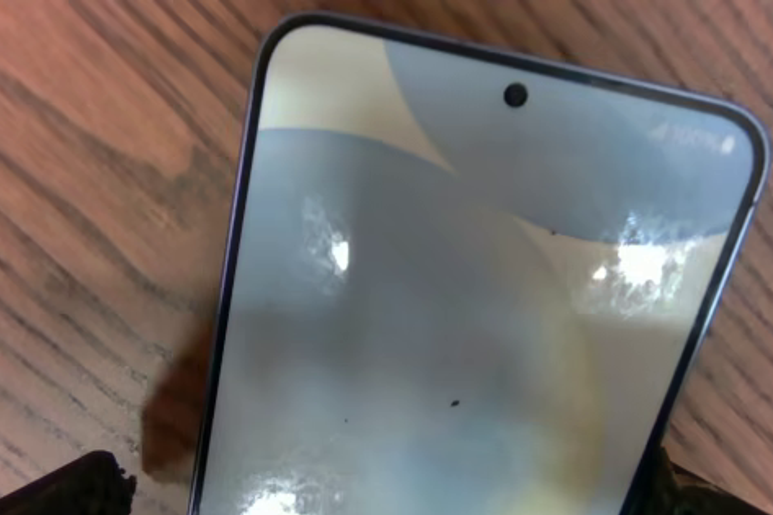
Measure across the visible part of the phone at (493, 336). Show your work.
Actual span: about 7.8 cm
Opposite edges: (221, 295), (686, 366)
Span in the image = sqrt((686 - 221)^2 + (366 - 295)^2) = 470 px
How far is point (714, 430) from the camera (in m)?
0.098
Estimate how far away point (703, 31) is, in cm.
8.4
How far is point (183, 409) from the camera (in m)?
0.101
